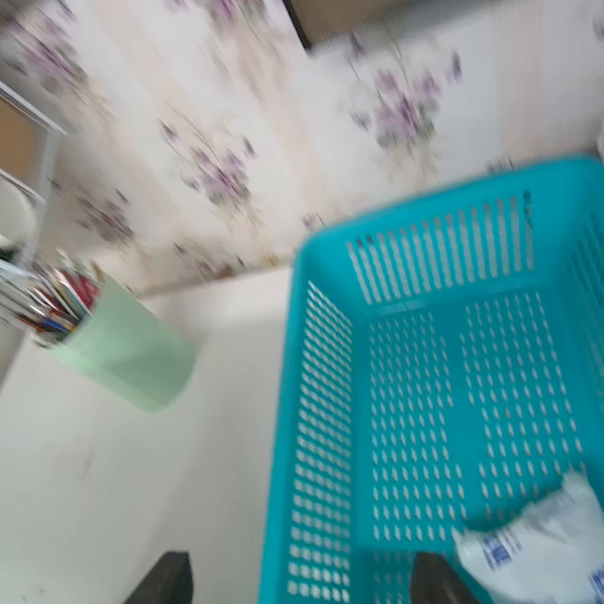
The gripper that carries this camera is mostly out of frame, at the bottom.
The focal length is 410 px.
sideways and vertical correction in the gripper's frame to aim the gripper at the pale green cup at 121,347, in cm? Left: 19.7 cm, then down: 12.3 cm
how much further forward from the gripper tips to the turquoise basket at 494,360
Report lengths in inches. Roughly 10.6 in
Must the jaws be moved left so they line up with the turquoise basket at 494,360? No
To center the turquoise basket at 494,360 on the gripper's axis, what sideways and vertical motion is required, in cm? Right: 18.2 cm, then down: 9.5 cm
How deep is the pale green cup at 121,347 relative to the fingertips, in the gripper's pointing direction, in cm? Roughly 34.4 cm
